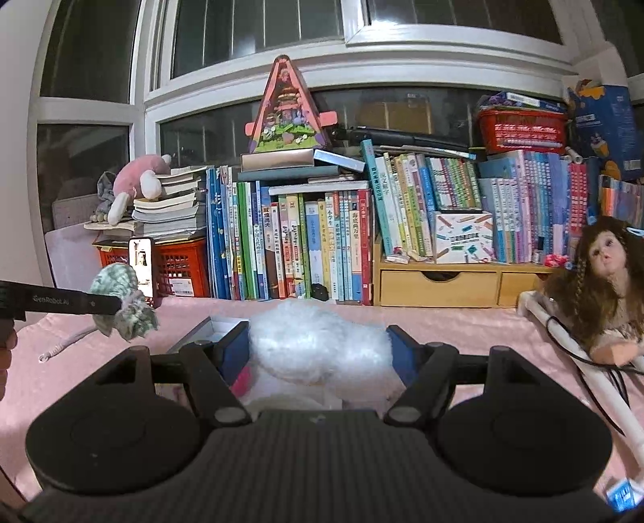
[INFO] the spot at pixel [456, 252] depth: 0.536 meters.
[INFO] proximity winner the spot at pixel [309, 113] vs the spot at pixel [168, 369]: The spot at pixel [168, 369].
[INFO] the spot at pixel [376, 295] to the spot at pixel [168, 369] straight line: 0.532 meters.
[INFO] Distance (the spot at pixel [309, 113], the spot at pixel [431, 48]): 0.356 meters.
